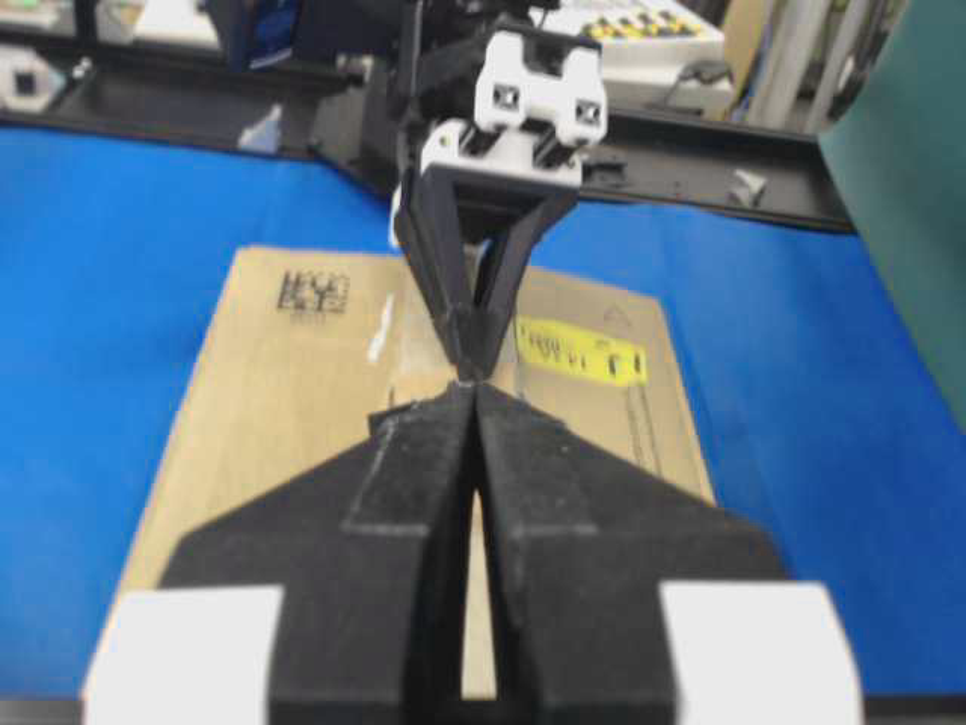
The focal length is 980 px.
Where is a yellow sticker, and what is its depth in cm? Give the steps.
Pixel: (554, 346)
Edges: (516, 337), (647, 369)
Apparent span = √((647 - 516)² + (369 - 337)²) = 135 px
Real span ≈ 6.0 cm
Distance = focal length · real span / apparent span = 980 · 6.0 / 135 = 43.6 cm
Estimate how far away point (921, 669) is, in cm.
45.7
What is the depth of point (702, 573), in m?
0.09
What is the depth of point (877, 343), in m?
0.68
